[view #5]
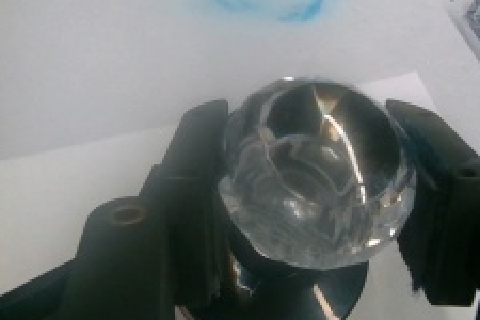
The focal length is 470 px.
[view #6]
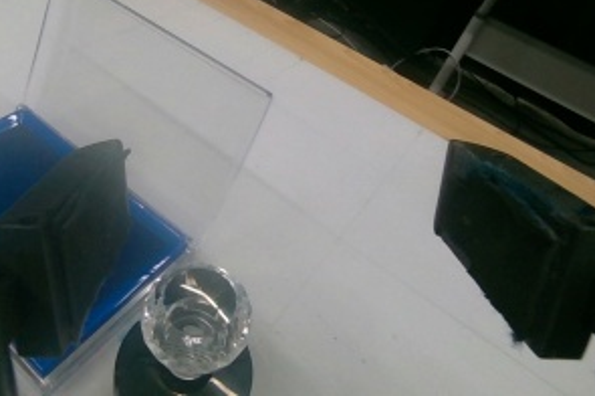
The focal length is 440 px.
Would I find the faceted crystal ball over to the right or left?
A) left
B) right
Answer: A
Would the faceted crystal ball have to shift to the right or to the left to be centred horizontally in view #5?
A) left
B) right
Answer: A
